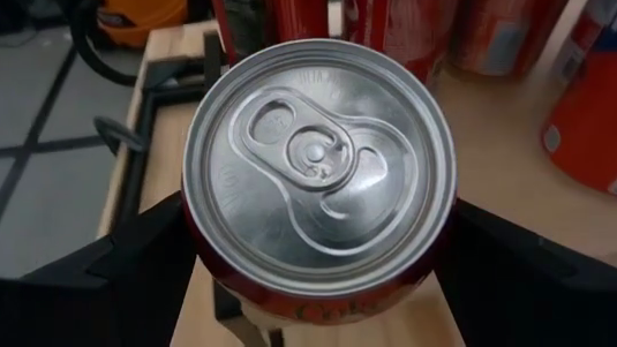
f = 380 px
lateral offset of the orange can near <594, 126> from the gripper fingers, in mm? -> right: 134 mm
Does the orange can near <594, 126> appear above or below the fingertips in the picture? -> above
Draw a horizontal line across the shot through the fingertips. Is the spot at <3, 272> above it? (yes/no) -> no
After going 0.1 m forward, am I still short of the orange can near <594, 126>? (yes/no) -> no
